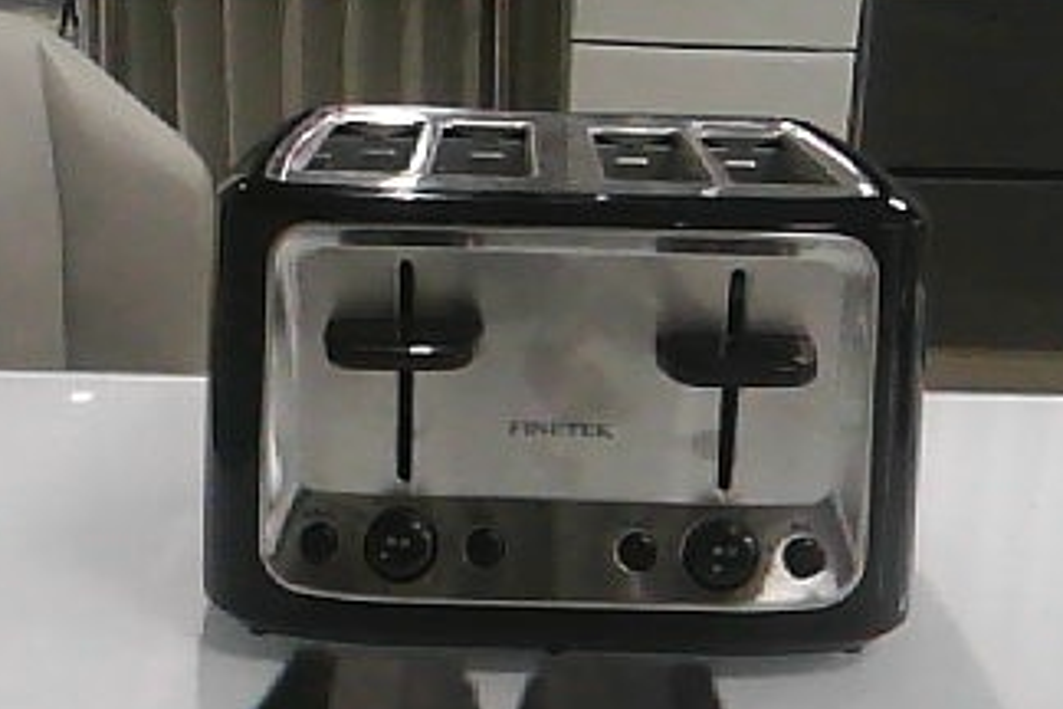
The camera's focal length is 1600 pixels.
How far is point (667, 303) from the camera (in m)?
0.558
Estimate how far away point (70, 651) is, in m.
0.600
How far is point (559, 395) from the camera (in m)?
0.569
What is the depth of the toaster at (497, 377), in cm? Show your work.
Actual span ≈ 25.1 cm
Edges: (210, 367), (918, 393)
Span in pixels = √((918 − 210)² + (393 − 367)²) = 708 px
Depth = focal length × actual span ÷ span in pixels = 1600 × 25.1 ÷ 708 = 56.7 cm
